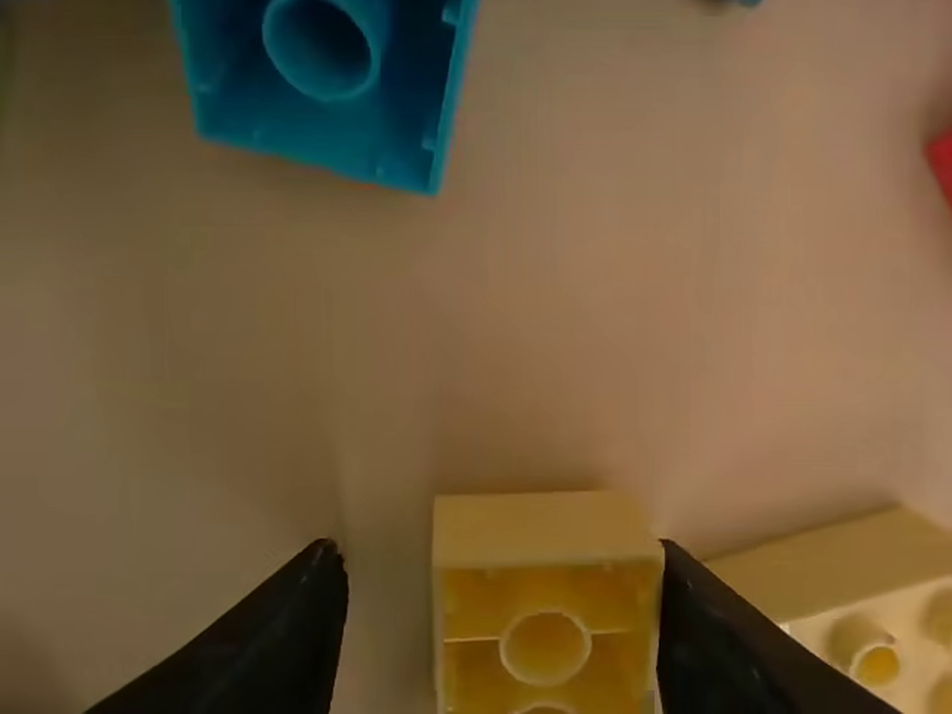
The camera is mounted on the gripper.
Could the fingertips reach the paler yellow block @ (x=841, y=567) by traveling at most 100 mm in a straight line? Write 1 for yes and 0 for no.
1
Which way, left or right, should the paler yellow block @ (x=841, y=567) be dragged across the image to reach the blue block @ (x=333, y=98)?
Left.
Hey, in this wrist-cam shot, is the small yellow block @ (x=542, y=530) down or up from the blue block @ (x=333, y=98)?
Down.
